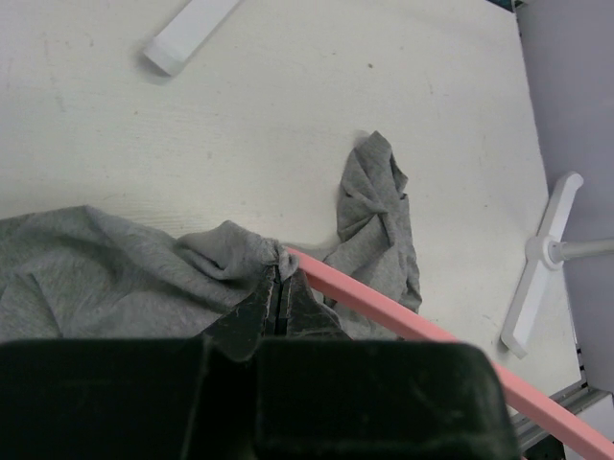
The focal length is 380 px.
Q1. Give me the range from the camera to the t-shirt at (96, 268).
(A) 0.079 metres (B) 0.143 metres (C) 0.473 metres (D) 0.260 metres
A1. D

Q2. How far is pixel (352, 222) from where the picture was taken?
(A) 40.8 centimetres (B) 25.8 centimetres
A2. A

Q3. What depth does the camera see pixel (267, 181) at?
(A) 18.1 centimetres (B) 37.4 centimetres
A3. B

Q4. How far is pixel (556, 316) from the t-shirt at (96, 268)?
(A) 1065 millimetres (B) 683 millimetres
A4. B

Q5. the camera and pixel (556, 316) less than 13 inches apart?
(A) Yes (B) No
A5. B

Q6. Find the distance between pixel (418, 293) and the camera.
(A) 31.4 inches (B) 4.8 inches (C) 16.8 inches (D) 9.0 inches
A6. C

